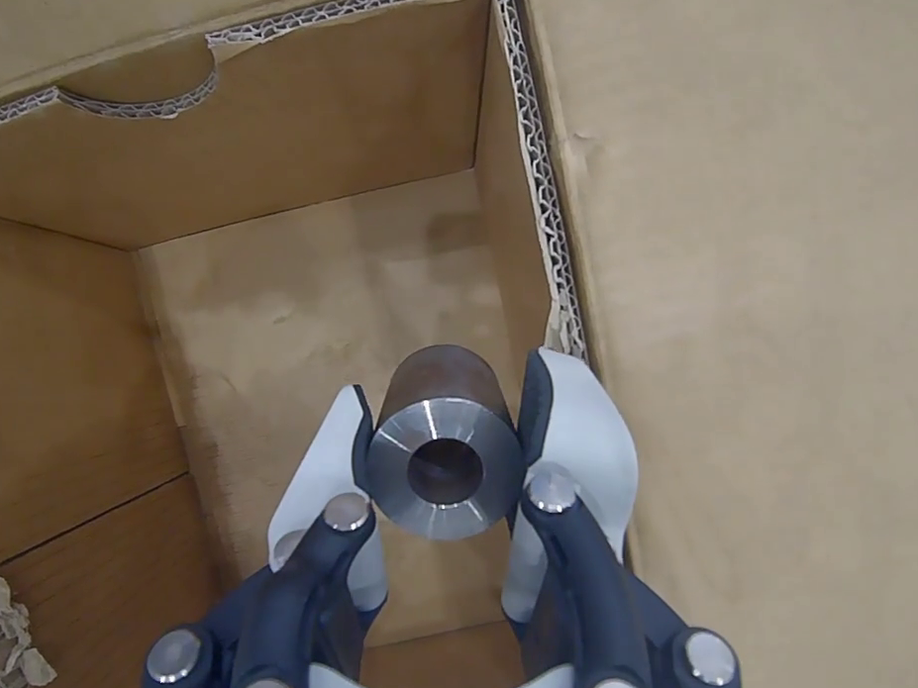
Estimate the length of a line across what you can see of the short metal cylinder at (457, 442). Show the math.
Actual span ≈ 3.2 cm
Edge pixels: (370, 442), (519, 442)
Span in pixels = 519 − 370 = 149 px
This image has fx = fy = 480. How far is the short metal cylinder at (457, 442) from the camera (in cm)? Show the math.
Distance from the camera = focal length × actual span ÷ span in pixels = 480 × 3.2 ÷ 149 = 10.3 cm
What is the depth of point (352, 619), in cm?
9.1
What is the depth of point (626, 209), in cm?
13.1
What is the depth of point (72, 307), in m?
0.237
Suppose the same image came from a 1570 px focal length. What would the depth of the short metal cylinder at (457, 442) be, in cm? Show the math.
Distance from the camera = focal length × actual span ÷ span in pixels = 1570 × 3.2 ÷ 149 = 33.7 cm
